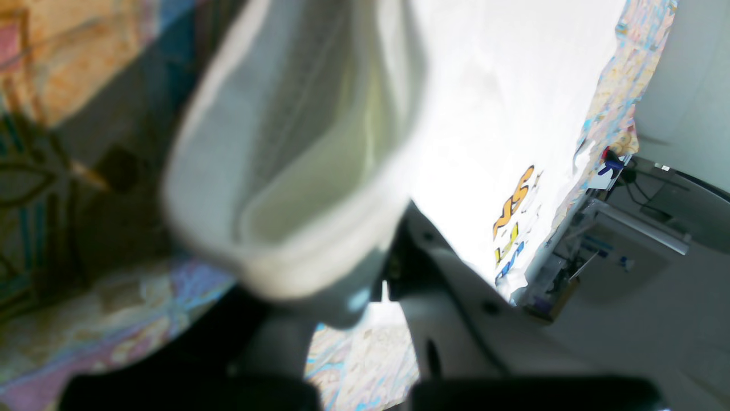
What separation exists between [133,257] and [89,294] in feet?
0.041

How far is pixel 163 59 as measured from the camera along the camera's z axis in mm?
66

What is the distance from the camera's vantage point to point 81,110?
6.0 cm

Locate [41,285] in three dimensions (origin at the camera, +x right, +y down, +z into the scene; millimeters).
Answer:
(-73, 17, 67)

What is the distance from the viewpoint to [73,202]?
0.214 ft

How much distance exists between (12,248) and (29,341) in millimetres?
25

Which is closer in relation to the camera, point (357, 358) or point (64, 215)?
point (64, 215)

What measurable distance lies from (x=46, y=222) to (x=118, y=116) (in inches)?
1.04

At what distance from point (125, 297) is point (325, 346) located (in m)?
0.115

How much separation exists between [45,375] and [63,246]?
37 millimetres

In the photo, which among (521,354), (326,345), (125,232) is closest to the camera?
(521,354)

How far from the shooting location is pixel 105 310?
7.9 cm

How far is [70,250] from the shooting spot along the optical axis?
0.068 meters

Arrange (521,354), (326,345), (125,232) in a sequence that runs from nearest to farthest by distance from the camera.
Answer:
1. (521,354)
2. (125,232)
3. (326,345)

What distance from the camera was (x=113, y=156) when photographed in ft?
0.220

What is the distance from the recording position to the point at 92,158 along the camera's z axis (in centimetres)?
6.5

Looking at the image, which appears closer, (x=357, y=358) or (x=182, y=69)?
(x=182, y=69)

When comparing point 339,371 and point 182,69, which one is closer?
point 182,69

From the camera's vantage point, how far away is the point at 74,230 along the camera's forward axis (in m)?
0.067

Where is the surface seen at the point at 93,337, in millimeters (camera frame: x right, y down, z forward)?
(-72, 34, 80)

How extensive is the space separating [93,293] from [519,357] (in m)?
0.097

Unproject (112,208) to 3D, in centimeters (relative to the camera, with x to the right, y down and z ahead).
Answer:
(-6.0, 0.0, 7.1)

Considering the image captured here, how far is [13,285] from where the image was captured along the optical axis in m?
0.063
